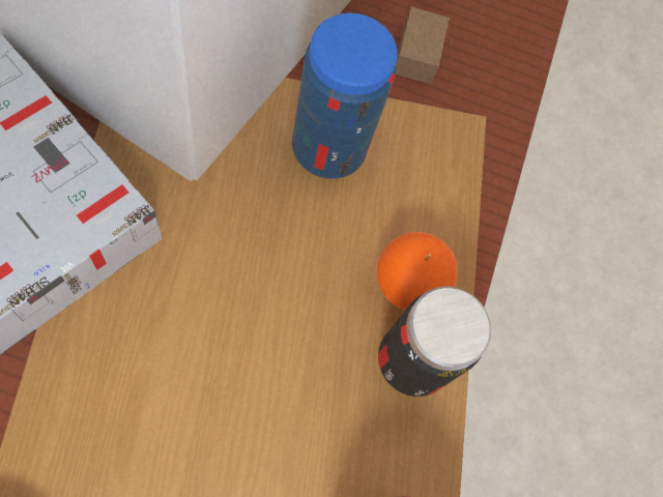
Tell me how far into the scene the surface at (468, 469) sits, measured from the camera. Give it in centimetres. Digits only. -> 143.1
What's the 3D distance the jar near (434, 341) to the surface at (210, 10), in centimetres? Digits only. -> 26.7
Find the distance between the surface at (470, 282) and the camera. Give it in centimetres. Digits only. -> 64.2
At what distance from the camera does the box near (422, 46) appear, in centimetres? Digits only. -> 69.2
